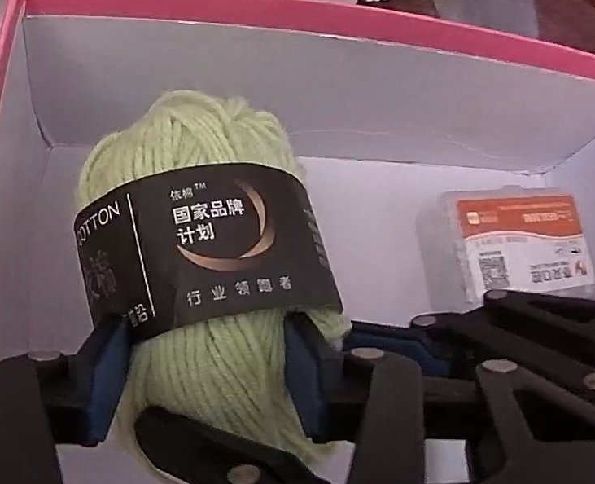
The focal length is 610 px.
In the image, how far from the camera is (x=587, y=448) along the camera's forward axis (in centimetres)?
7.1

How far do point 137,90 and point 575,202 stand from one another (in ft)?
0.776

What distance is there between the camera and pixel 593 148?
30.0cm

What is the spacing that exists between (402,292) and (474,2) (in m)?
0.160

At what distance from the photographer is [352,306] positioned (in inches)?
10.87

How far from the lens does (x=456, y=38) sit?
0.213m

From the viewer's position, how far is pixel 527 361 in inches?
5.78

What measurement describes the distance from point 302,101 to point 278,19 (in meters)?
0.053

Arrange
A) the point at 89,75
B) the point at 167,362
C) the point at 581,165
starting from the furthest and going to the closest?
the point at 581,165, the point at 89,75, the point at 167,362

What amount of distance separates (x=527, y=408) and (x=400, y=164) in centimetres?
22.7

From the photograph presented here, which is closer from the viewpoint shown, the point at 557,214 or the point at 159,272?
the point at 159,272

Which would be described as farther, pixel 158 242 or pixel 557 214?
pixel 557 214

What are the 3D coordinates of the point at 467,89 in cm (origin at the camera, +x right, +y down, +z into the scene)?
(7.3, -6.2, 24.5)

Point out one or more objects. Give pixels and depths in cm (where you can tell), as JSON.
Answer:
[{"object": "orange-white label", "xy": [513, 247], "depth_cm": 27.4}, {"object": "open pink box", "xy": [0, 190]}, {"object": "light green yarn ball", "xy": [195, 255], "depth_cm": 14.4}]

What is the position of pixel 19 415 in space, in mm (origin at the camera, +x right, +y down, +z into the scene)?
(-38, 25, 77)

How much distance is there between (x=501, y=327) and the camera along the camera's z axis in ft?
0.564

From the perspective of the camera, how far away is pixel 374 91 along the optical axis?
0.791 ft

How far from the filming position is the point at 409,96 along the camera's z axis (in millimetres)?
248
